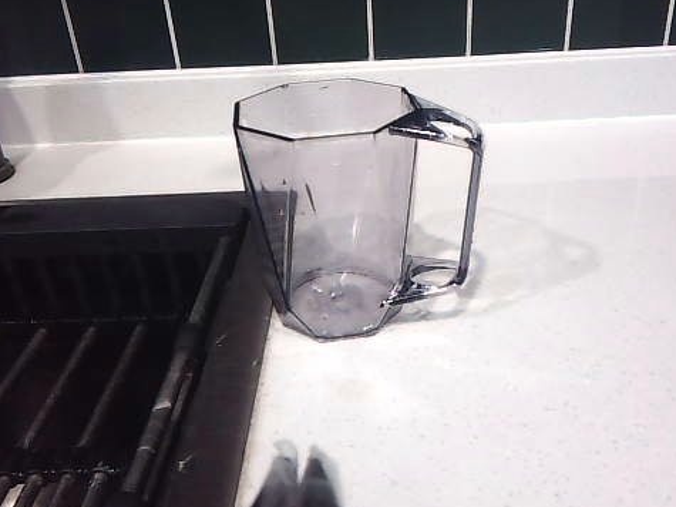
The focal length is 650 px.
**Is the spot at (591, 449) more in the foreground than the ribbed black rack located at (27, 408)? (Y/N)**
Y.

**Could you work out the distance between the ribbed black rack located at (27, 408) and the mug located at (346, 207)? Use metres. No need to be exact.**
Roughly 0.23 m in a straight line.

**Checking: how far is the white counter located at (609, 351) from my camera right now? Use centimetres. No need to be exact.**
I'd estimate 28 cm.

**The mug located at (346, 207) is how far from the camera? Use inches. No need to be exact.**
Somewhere near 10 in.

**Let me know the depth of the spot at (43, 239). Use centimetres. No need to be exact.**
Roughly 40 cm.

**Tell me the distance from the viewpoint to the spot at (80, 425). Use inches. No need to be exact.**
About 14 in from the camera.

